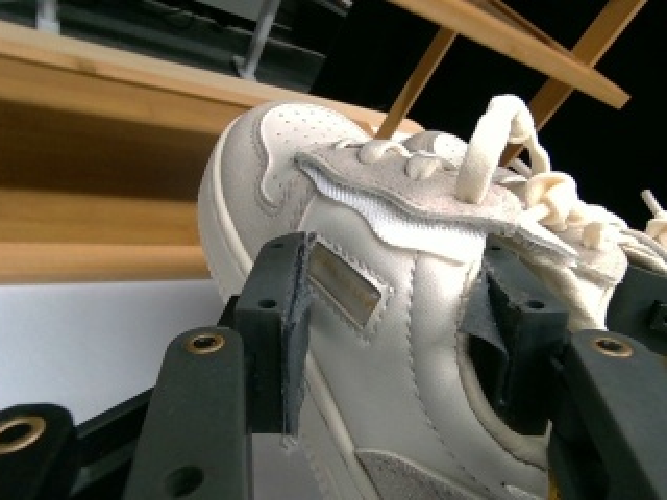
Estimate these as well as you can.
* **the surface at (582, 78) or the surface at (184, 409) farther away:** surface at (582, 78)
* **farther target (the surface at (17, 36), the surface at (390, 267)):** surface at (17, 36)
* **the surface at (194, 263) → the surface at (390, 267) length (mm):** 205
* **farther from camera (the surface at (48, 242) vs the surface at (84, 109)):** surface at (84, 109)
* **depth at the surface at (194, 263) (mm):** 276
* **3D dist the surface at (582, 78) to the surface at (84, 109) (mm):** 339
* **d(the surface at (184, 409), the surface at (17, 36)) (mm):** 426
